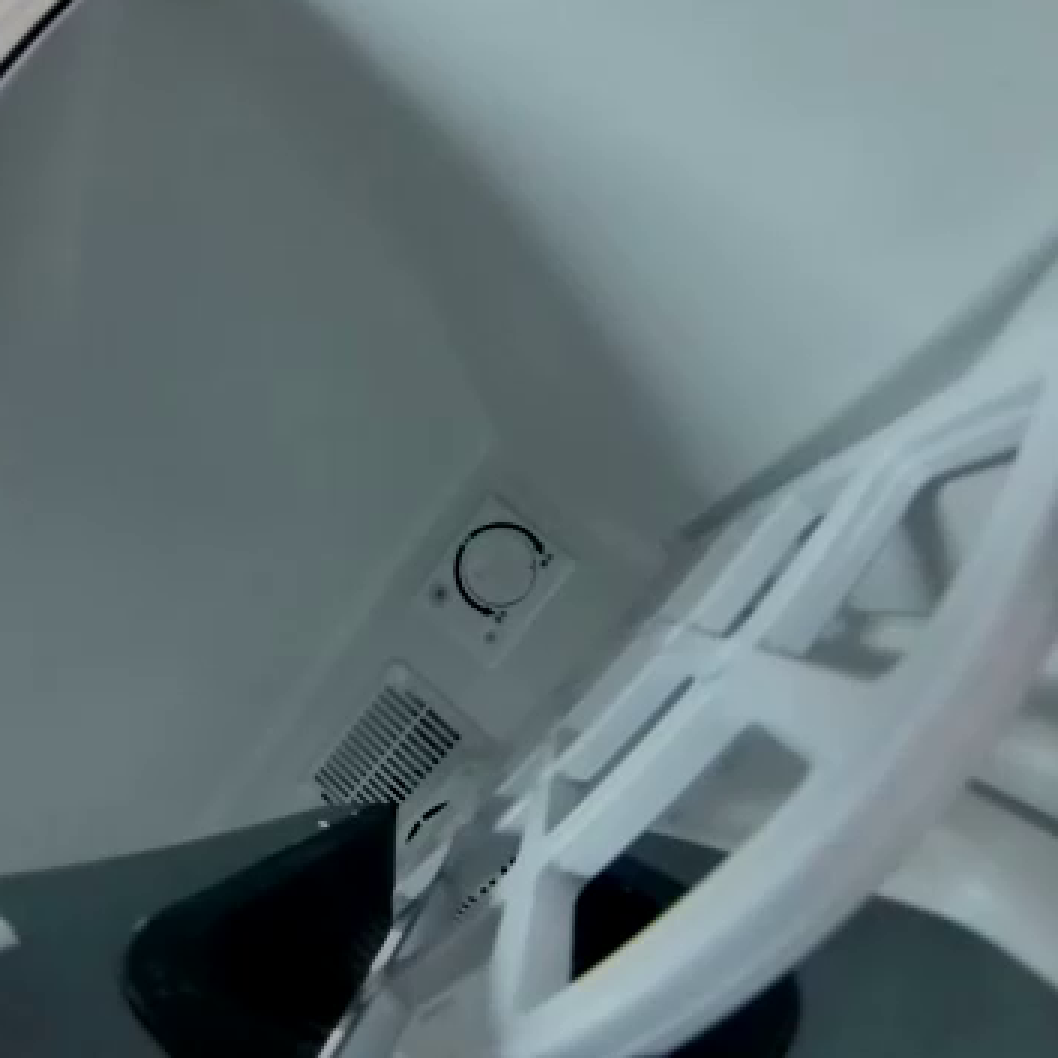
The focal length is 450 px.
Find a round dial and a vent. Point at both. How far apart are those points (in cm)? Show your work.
Round dial: at (499, 567), depth ≈ 21.0 cm
Vent: at (391, 738), depth ≈ 22.8 cm
Difference across the image ≈ 10.3 cm
Depth difference = 22.8 - 21.0 = 1.8 cm
Total distance = √(difference across the image² + depth difference²) = √(10.3² + 1.8²) = 10.5 cm
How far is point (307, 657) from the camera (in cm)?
23.5
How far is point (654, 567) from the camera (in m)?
0.188
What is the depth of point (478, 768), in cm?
21.5
